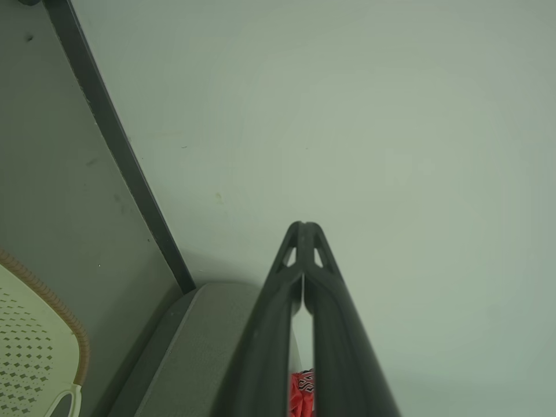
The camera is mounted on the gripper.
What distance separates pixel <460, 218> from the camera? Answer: About 58.1 cm.
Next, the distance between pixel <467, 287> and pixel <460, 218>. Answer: My estimate is 22.9 cm.
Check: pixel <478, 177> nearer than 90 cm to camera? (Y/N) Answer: Y
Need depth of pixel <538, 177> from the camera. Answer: It's 49.7 cm away.
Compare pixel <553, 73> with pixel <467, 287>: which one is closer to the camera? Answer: I'd say pixel <553, 73>.
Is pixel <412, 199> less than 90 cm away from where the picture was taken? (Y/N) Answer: Y
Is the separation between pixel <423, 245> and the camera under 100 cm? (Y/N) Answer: Y
